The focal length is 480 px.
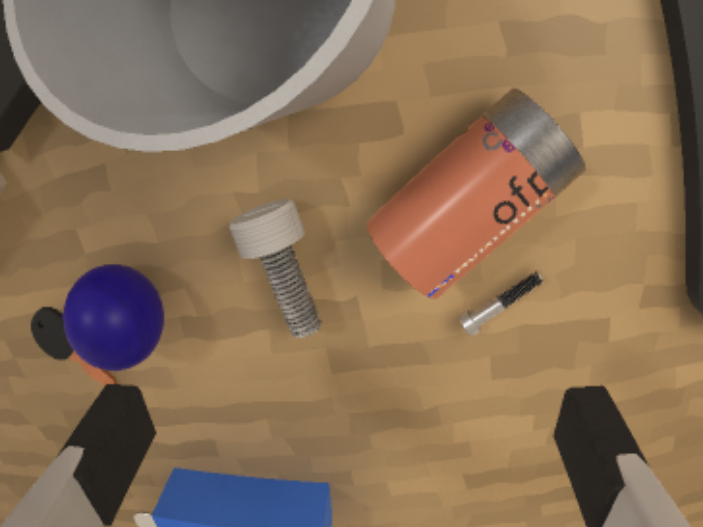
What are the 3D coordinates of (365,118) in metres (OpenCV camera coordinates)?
(0.004, -0.047, 0.151)

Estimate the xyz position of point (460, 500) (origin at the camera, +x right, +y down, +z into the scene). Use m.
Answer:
(0.053, 0.118, 0.213)

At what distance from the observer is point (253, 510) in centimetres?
19.7

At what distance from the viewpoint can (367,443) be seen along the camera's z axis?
0.202 meters

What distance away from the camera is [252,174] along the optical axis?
0.161m

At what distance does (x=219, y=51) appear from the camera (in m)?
0.142

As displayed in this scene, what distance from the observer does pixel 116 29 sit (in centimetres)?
10.7

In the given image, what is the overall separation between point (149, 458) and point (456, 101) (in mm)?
220

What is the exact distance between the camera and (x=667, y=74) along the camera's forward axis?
13.2 centimetres

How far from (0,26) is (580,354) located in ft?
0.837

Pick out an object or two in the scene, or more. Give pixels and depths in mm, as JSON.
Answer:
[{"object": "ball", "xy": [112, 317], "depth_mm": 147}, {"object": "block", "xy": [246, 518], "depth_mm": 192}, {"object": "battery", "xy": [476, 194], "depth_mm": 124}, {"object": "key", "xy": [58, 346], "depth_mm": 194}, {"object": "mug", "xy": [194, 26], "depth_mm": 139}, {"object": "bolt", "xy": [279, 265], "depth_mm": 155}]

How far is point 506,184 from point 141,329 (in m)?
0.126

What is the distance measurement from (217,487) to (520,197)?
0.190 metres

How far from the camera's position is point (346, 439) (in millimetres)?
202

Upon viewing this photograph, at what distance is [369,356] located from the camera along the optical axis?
18.4cm
